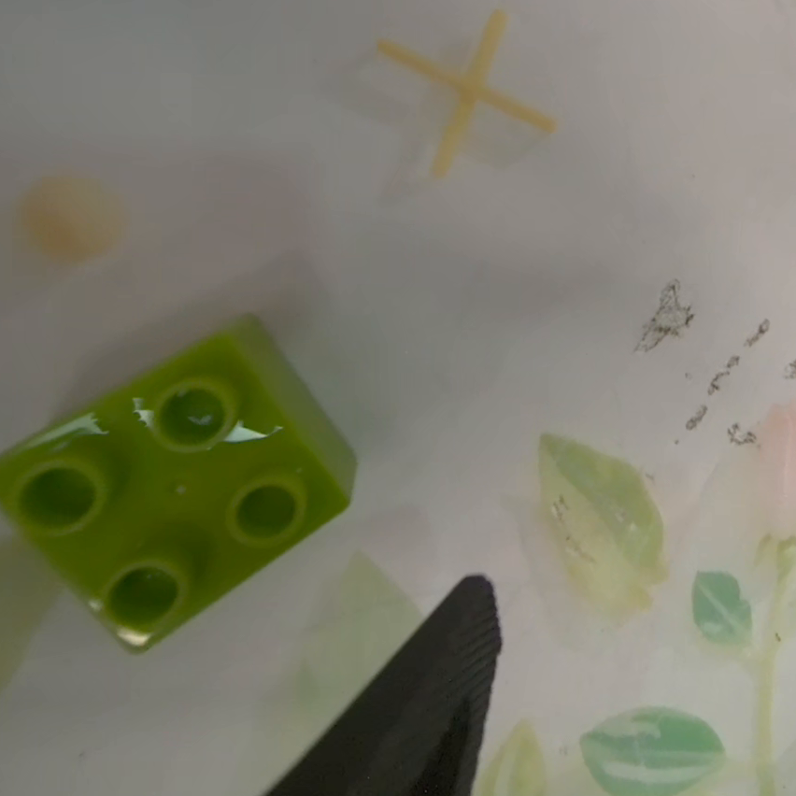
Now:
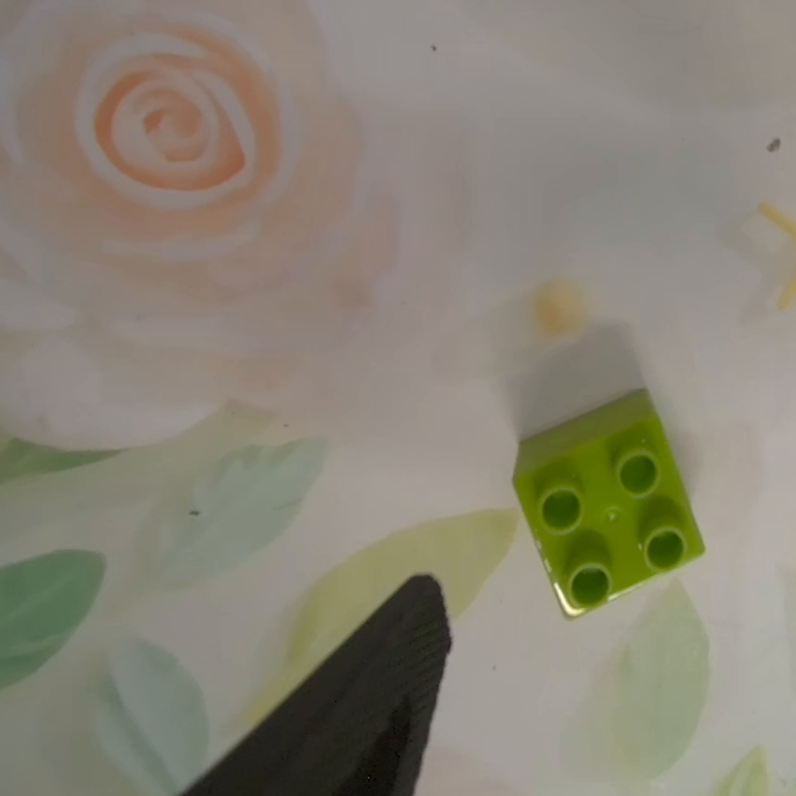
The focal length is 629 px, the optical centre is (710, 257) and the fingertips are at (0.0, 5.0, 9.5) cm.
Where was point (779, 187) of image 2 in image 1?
[403, 17]
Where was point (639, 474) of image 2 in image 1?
[196, 418]
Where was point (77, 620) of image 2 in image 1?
out of view
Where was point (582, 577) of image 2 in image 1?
[128, 586]
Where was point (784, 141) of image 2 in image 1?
out of view
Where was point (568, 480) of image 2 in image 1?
[61, 452]
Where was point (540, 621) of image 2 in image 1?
[112, 664]
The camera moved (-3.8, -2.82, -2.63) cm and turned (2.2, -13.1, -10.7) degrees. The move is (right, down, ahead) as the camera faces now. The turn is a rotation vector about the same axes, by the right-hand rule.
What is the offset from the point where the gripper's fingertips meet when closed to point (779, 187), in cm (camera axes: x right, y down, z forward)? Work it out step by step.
In image 1: (403, 17)
Lens distortion: small
Corrected for the turn = (403, 17) rotated by (-2.2, 13.1, 10.7) degrees = (610, 25)
Disparity in x = 610 - 779 = -169 px
Pixels from centre = 610 - 710 = -100 px
Depth = (focal length * move right - pixels from centre * move ahead) / disparity = (629 * (-3.8) - (-100) * (-2.63)) / (-169) = (-2390.2 - 263) / (-169) = -2653.2 / (-169) = 15.7 cm
Right of the camera = (x - centre x) * depth / focal length = (779 - 710) * 15.7 / 629 = 1.7 cm
Down from the camera = (y - centre y) * depth / focal length = (187 - 257) * 15.7 / 629 = -1.7 cm
Offset = (right, down, depth) - fingertips = (1.7, -1.7, 15.7) - (0.0, 5.0, 9.5) = (1.7, -6.7, 6.2) cm
Between the fingers? no
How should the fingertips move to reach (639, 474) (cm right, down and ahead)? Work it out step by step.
In image 1: (196, 418)
Lens distortion: small
Corrected for the turn = (196, 418) rotated by (-2.2, 13.1, 10.7) degrees = (379, 346)
Disparity in x = 379 - 639 = -260 px
Pixels from centre = 379 - 710 = -331 px
Depth = (focal length * move right - pixels from centre * move ahead) / disparity = (629 * (-3.8) - (-331) * (-2.63)) / (-260) = (-2390.2 - 870.53) / (-260) = -3260.73 / (-260) = 12.5 cm
Right of the camera ≈ -1.4 cm
Down from the camera ≈ 4.0 cm
Offset = (right, down, depth) - fingertips = (-1.4, 4.0, 12.5) - (0.0, 5.0, 9.5) = (-1.4, -1.0, 3.0) cm
Between the fingers? no
